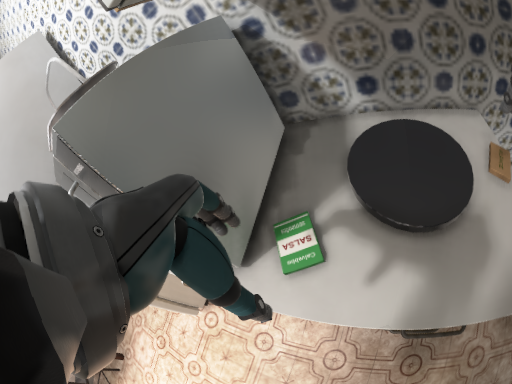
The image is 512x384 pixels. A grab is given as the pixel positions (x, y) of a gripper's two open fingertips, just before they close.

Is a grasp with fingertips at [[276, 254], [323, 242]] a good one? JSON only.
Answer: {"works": true}

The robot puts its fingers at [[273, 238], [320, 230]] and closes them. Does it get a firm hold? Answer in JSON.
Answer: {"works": true}

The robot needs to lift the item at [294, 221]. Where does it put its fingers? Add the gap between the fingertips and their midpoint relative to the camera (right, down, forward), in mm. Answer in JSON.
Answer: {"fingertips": [[274, 251], [322, 233]], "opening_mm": 90, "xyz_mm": [73, 89, 328]}

